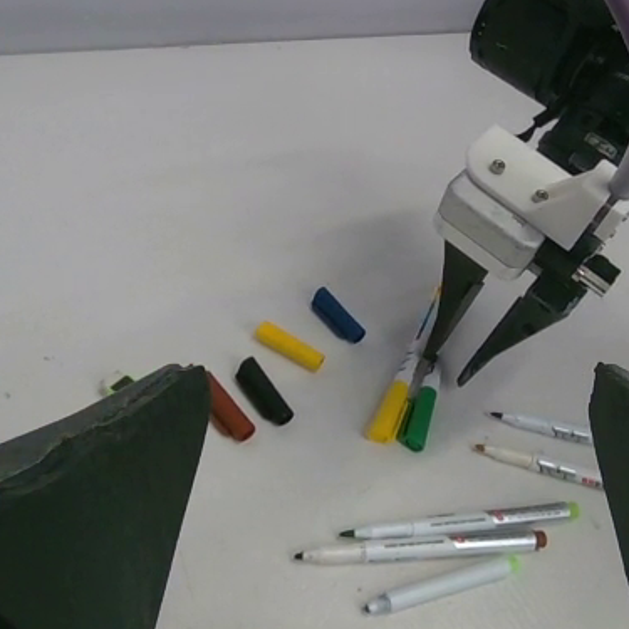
Query: In the direction the fingers point, how far is the blue cap ahead of the jaws (cm)? A rough figure will do.
Result: 17
Query: Which way to the white pen seen at (534,539) from the tool tip, left or right?
Result: right
Query: Where does the blue cap sit laterally compared with the fingertips (cm)? A rough figure will do.
Result: 4 left
Query: How far should the end effector advance along its axis to be level with the white pen seen at (534,539) (cm)? A rough figure will do.
Result: 4
